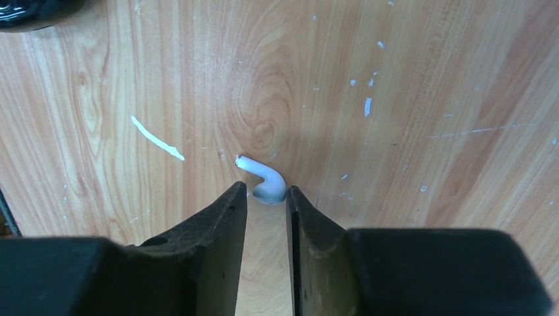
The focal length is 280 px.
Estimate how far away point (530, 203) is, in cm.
14.0
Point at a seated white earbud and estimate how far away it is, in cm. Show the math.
Position in the image: (268, 192)
Endpoints: (252, 159), (277, 204)
Span in pixels = √((277 − 252)² + (204 − 159)²) = 51 px
Real span ≈ 2.9 cm
Distance = focal length × real span ÷ span in pixels = 280 × 2.9 ÷ 51 = 15.9 cm
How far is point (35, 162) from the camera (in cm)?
16.7
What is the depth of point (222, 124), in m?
0.140
